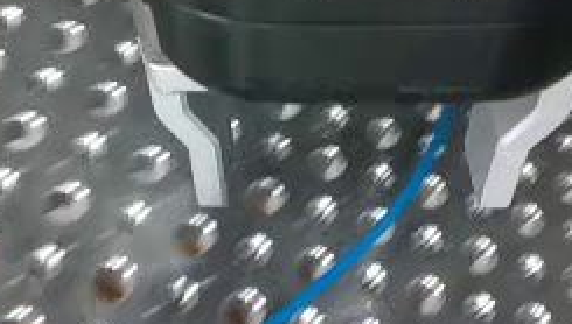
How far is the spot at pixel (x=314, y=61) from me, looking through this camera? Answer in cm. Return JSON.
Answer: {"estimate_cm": 8.5}
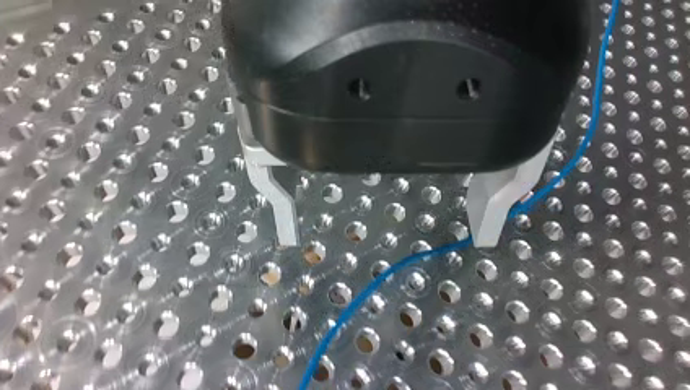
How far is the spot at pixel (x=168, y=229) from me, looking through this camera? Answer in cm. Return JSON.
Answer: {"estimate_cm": 19.2}
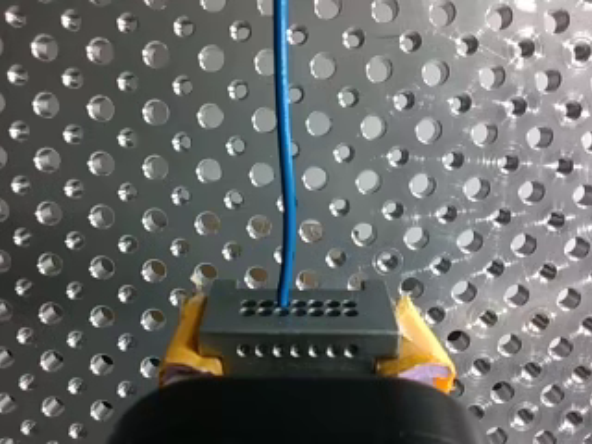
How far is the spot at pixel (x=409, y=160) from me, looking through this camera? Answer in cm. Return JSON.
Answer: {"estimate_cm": 20.8}
